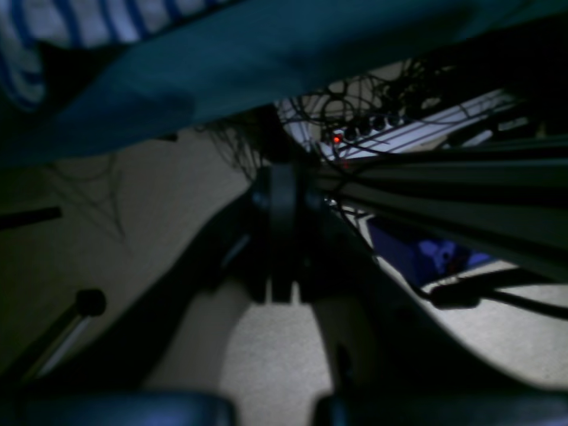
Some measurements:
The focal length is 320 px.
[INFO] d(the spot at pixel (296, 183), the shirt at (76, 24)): 11.4 cm
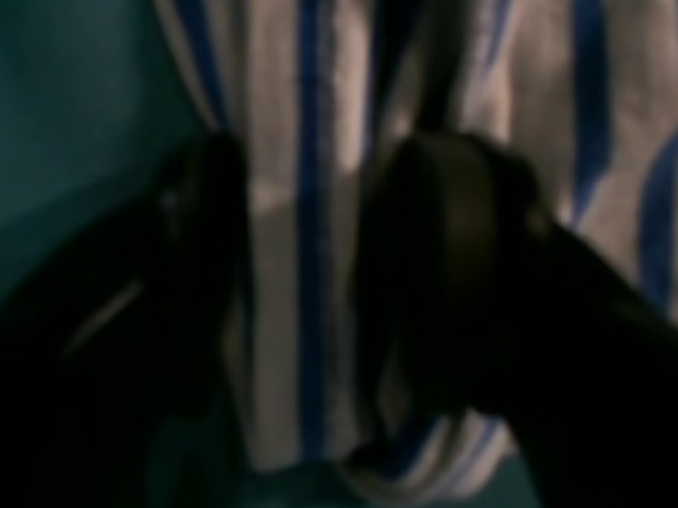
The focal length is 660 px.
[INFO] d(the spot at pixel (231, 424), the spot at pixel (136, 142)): 5.0 cm
